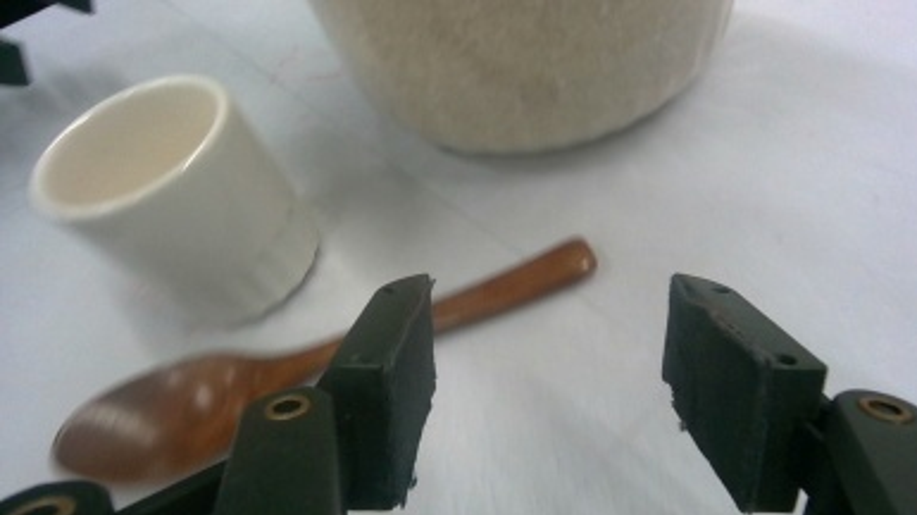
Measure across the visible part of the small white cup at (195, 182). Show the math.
Actual size ≈ 6.1 cm
Edges: (134, 273), (241, 115)
Size in the image = √((241 − 134)² + (273 − 115)²) = 191 px
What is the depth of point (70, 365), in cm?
20.4
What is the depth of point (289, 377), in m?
0.18
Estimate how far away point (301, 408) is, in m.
0.07
